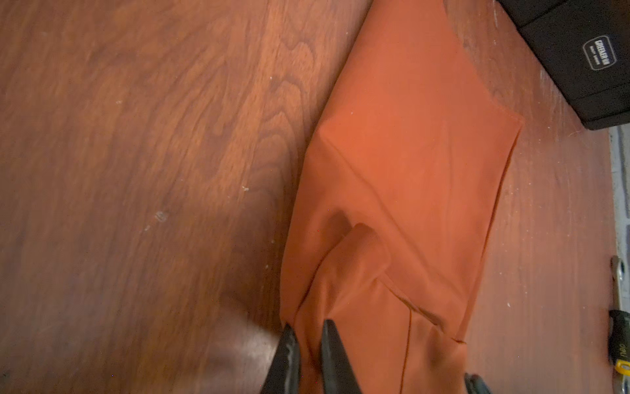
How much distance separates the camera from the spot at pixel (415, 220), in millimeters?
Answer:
179 millimeters
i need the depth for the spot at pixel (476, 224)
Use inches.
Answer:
8.8 inches
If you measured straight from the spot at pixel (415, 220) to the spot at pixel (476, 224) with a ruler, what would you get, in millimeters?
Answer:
96 millimeters
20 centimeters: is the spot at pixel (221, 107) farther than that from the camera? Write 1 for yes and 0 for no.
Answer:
0
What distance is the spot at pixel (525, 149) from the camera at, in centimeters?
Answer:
30.8 centimeters
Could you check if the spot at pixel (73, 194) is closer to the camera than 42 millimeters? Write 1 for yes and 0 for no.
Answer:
0
